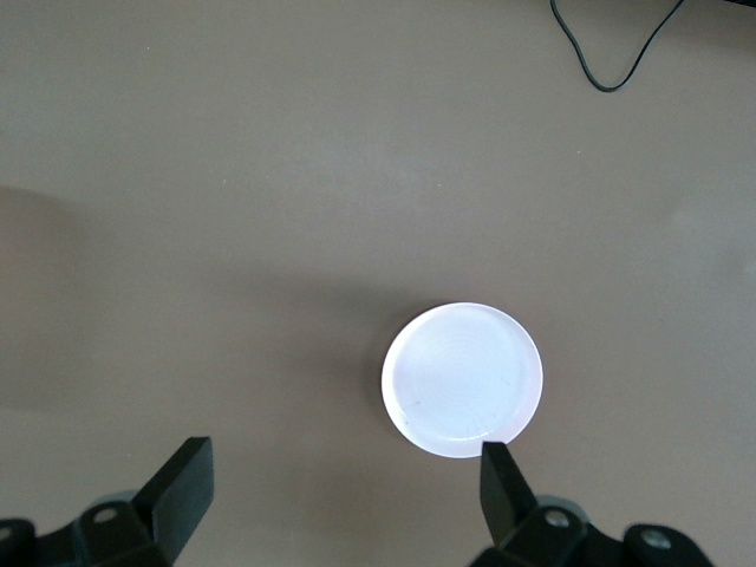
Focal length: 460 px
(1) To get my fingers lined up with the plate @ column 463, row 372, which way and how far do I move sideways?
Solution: right: 11 centimetres
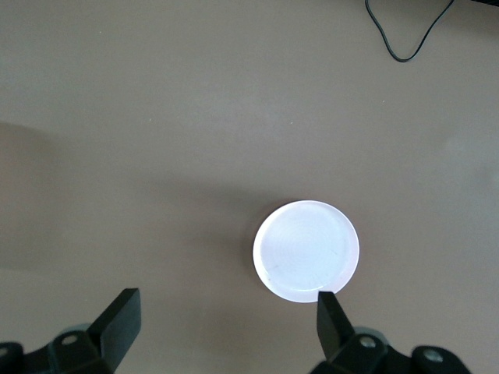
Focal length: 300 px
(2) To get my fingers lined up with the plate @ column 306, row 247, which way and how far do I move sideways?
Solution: right: 11 centimetres
